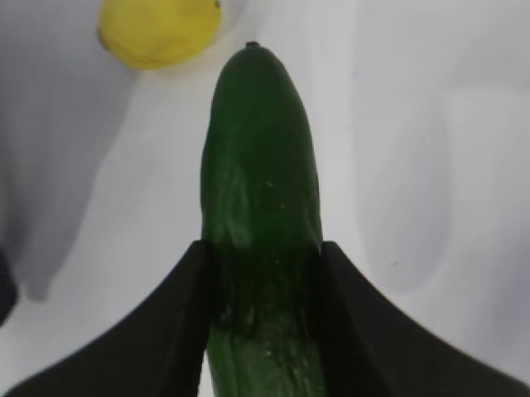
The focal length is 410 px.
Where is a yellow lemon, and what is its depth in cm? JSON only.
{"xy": [157, 28], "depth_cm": 23.9}
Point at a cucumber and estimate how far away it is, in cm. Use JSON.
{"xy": [261, 156], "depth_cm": 10.5}
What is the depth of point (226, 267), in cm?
10.5
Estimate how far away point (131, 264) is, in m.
0.275
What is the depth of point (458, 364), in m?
0.063
